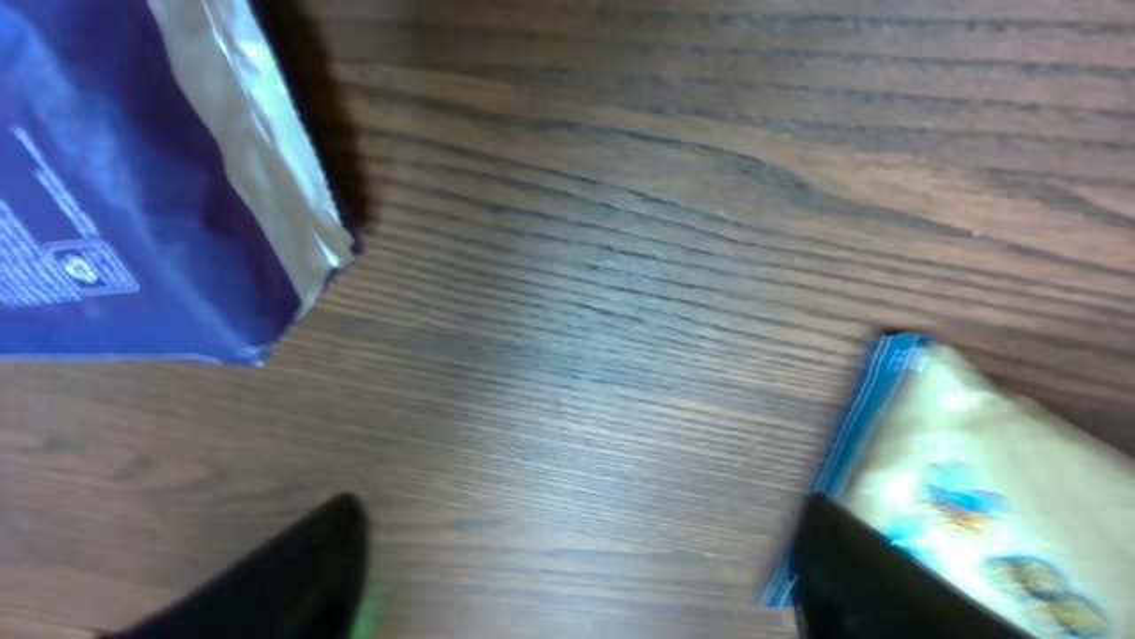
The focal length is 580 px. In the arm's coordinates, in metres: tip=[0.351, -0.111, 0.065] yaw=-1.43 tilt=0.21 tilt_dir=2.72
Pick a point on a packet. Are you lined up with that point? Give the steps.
Packet: at (180, 242)
Going straight down, the gripper lands at: (598, 287)
Offset right in the picture ≈ -0.066 m
Offset up in the picture ≈ 0.038 m
Picture right, in the arm's axes = (cos(yaw), sin(yaw)) = (cos(-1.43), sin(-1.43)) = (0.140, -0.990)
Picture up, in the arm's axes = (-sin(yaw), cos(yaw)) = (0.990, 0.140)
Move = offset right · picture right + offset up · picture up = -0.066 · (0.140, -0.990) + 0.038 · (0.990, 0.140) = (0.028, 0.071) m
New position = tip + move = (0.351, -0.111) + (0.028, 0.071) = (0.379, -0.040) m
Length of the move = √(0.028² + 0.071²) = 0.076 m
Lined up (within 0.02 m)? 0.076 ≥ 0.02, so no
